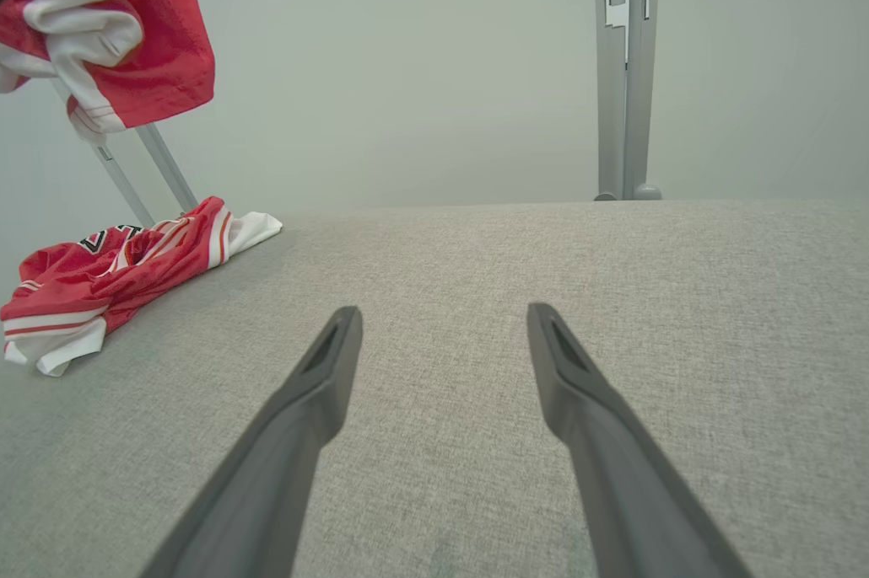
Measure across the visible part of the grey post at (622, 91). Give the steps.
True span ≈ 7.3 cm
Edge pixels: (597, 91), (652, 91)
Span in the image = 652 - 597 = 55 px
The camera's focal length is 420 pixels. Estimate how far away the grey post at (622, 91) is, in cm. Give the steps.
Distance from the camera = focal length * true span / span in the image = 420 * 7.3 / 55 = 55.7 cm
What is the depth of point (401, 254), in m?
0.35
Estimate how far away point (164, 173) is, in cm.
103.0
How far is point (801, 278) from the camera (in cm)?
22.5
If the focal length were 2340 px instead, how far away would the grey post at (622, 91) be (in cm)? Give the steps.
Distance from the camera = focal length * true span / span in the image = 2340 * 7.3 / 55 = 310.6 cm
